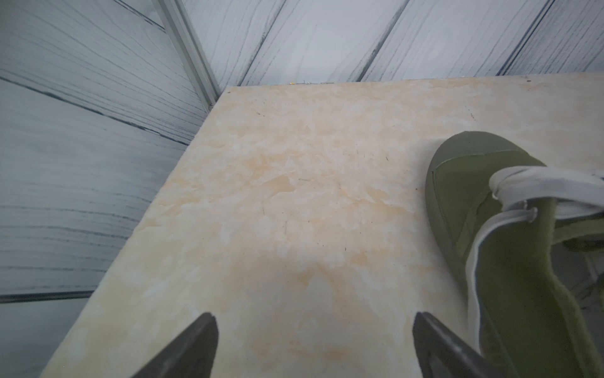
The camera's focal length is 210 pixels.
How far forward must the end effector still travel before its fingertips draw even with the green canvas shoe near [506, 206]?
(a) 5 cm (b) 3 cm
a
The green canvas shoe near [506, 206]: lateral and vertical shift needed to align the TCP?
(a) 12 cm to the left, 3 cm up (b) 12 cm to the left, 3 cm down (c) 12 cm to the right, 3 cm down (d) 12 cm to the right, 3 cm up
d
